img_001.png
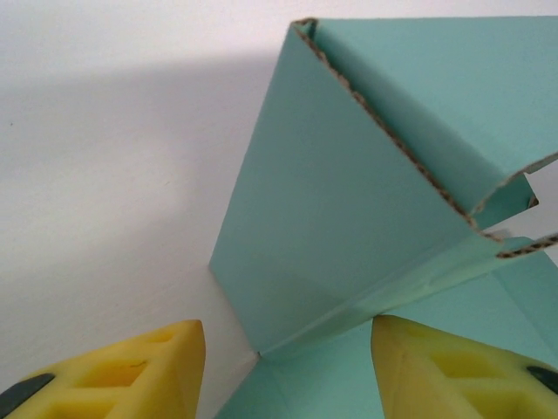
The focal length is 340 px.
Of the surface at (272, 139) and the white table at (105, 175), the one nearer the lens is the surface at (272, 139).
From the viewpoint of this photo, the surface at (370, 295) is 6 centimetres away.
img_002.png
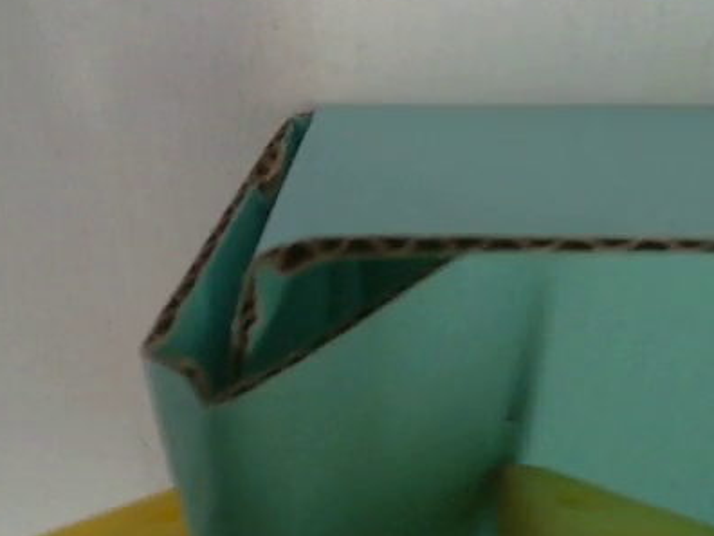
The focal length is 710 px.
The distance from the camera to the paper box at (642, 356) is 10 centimetres.
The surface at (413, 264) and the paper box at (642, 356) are 4 centimetres apart.
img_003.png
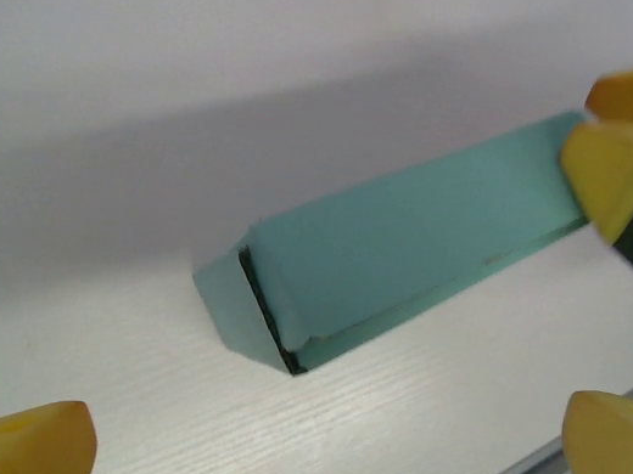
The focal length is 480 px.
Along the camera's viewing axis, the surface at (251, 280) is 13 centimetres out.
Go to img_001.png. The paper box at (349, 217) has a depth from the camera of 6 centimetres.
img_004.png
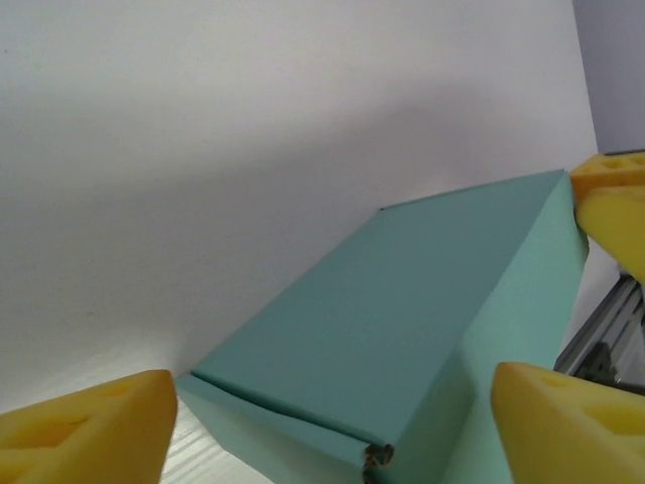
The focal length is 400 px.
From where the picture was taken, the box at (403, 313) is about 12 centimetres away.
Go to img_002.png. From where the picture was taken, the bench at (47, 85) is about 8 centimetres away.
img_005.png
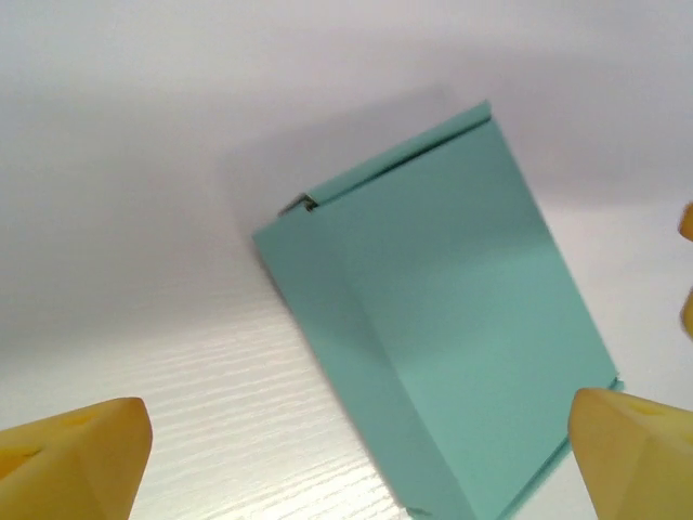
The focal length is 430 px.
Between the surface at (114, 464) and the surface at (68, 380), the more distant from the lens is the surface at (68, 380).
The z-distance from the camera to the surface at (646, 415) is 8 centimetres.
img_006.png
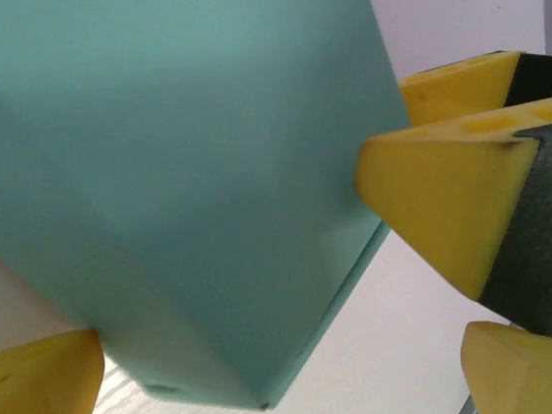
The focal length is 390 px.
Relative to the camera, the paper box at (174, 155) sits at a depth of 8 centimetres.
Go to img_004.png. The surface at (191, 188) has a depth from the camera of 16 centimetres.
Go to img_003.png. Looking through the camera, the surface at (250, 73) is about 24 centimetres away.
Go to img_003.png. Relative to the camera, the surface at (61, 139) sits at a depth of 21 centimetres.
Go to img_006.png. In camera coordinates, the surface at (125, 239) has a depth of 7 centimetres.
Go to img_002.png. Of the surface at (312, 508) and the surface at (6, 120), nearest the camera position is the surface at (312, 508).
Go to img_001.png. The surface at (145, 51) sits 15 centimetres from the camera.
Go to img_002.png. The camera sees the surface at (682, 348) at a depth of 10 centimetres.
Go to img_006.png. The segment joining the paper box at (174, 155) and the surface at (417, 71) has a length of 20 centimetres.
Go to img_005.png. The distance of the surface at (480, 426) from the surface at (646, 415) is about 9 centimetres.
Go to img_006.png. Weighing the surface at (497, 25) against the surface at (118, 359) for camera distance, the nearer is the surface at (118, 359).
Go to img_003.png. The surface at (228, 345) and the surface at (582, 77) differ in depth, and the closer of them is the surface at (228, 345).
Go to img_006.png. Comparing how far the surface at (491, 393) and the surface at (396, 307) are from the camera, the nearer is the surface at (491, 393).
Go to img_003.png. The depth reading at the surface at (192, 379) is 22 centimetres.
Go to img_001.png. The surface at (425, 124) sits 4 centimetres from the camera.
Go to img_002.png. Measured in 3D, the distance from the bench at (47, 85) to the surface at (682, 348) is 9 centimetres.
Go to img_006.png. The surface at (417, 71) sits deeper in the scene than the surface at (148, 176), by 15 centimetres.
